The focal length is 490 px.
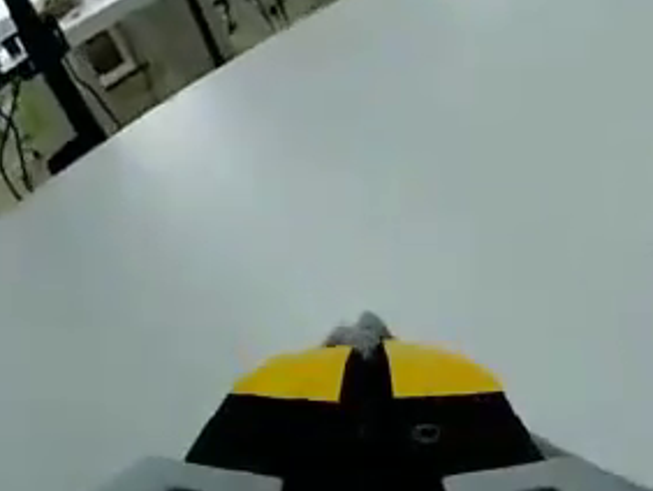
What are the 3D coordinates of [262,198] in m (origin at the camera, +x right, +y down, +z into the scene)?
(-0.036, -0.026, 0.273)

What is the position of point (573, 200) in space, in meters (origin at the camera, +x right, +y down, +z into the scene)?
(0.103, -0.015, 0.187)

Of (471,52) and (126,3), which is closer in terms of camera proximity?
(471,52)

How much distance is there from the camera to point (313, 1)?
2.91 metres

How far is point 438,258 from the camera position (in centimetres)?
19.6

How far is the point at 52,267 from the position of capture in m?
0.30

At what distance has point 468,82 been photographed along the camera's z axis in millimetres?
282

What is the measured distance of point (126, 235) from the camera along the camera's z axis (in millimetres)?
295

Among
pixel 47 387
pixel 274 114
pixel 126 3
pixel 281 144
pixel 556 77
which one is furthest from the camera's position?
pixel 126 3

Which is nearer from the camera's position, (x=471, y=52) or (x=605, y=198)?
(x=605, y=198)

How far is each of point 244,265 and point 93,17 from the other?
5.902 feet

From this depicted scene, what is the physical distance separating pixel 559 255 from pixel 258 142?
8.47 inches

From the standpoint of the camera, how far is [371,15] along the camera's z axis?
1.418 feet

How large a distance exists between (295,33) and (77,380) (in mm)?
394

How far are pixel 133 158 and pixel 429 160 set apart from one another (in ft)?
0.83

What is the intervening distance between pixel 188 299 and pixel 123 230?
0.325ft

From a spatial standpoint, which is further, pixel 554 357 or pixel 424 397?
pixel 554 357

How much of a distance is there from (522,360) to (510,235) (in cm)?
5.9

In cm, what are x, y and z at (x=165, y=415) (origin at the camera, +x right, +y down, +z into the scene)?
(-6.5, 7.2, 18.5)

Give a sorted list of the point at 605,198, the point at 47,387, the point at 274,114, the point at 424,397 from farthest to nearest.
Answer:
the point at 274,114
the point at 47,387
the point at 605,198
the point at 424,397

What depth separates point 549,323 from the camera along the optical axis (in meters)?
0.16

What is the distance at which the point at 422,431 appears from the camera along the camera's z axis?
81mm

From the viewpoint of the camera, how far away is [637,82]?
0.22 m
